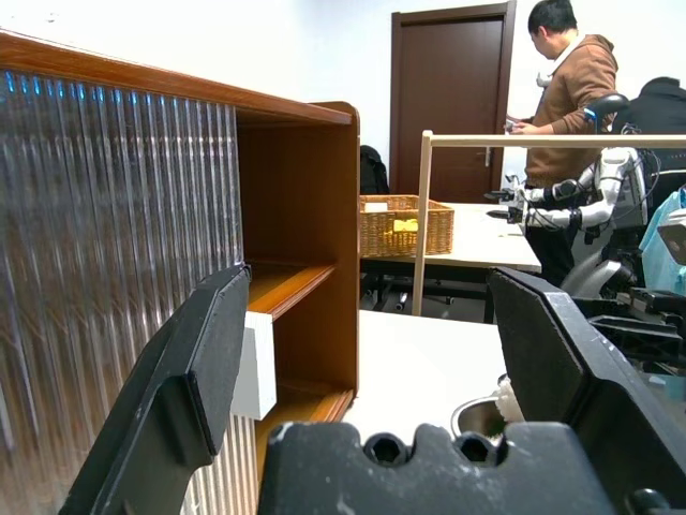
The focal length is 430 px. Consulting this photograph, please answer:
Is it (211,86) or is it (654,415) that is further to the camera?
(211,86)

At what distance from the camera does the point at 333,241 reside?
51.7cm

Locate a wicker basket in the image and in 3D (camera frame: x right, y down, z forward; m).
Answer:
[405,225], at (0.171, -0.090, 1.171)

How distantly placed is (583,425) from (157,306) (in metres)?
0.200

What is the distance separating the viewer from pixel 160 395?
6.7 cm

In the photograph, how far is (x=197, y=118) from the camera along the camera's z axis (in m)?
0.244

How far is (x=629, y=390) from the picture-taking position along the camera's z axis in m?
0.069

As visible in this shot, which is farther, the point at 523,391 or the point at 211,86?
the point at 211,86

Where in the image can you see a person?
(563,97)

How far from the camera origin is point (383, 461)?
0.211 feet

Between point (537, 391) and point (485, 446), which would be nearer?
point (485, 446)

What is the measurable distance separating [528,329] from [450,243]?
3.627 feet

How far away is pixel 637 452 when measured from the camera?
0.217 ft

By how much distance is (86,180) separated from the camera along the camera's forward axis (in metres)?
0.177

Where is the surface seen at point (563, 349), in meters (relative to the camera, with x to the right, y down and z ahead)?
(0.041, 0.017, 0.078)

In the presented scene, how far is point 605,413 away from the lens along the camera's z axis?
71mm

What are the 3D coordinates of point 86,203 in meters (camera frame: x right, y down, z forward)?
(-0.108, -0.023, 0.177)

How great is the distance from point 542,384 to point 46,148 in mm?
184
